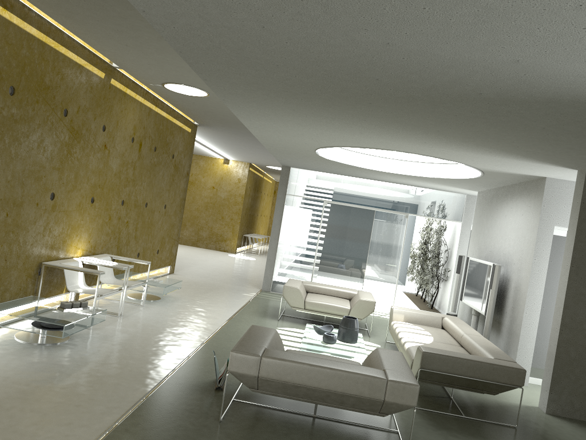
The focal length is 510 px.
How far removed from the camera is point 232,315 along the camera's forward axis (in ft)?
25.9

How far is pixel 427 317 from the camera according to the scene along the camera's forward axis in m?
7.45

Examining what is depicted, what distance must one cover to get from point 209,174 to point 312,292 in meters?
10.5

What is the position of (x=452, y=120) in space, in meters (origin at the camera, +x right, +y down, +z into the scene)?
(1.36, -0.85, 4.32)

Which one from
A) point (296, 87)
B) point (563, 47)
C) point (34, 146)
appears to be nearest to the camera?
point (563, 47)

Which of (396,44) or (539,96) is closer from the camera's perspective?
(396,44)

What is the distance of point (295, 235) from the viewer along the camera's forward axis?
10.8m

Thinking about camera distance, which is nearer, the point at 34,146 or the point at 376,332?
the point at 34,146

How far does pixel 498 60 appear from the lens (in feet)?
9.09

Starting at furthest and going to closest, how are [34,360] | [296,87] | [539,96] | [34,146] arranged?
1. [34,146]
2. [34,360]
3. [296,87]
4. [539,96]

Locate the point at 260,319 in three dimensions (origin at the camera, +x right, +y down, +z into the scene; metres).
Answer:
(-0.51, 1.55, 7.90)

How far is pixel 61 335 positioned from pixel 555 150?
200 inches

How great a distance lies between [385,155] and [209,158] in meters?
10.6

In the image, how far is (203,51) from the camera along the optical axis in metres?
3.49

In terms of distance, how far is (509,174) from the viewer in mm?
6843

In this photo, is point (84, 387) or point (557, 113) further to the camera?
point (84, 387)

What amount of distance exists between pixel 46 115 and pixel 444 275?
8693 mm

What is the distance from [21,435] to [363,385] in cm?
236

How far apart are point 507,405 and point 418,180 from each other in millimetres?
4776

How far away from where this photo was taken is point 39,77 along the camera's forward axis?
5384 millimetres

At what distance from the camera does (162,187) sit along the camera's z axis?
968cm

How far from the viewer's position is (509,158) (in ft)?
18.6

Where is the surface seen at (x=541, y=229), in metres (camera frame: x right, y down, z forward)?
(3.20, 0.12, 6.55)
